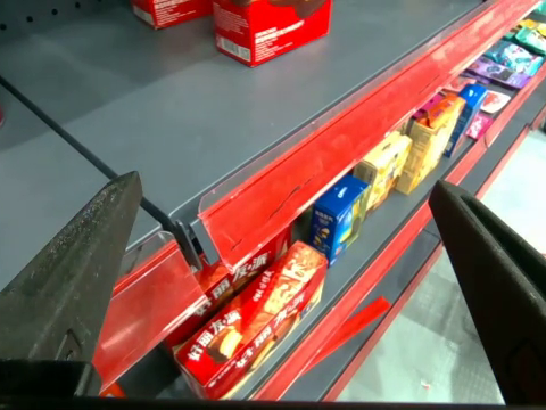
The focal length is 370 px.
The distance separating the grey shelf board @ [120, 125] and the spot at [491, 66] is roughly 1178 millimetres.
The grey shelf board @ [120, 125] is at a depth of 234 millimetres.
In this image, the depth of the spot at [72, 66] is roughly 288 millimetres.
For the spot at [462, 170] versus the spot at [275, 166], the deeper object is the spot at [462, 170].
Along the camera's viewing axis, the spot at [421, 32] is 326 millimetres out.
The scene depth at the spot at [491, 66] is 1105 millimetres.
Relative to the camera, the spot at [353, 227] sits at a depth of 652 millimetres.
In this image, the depth of the spot at [328, 89] is roughly 264 millimetres.
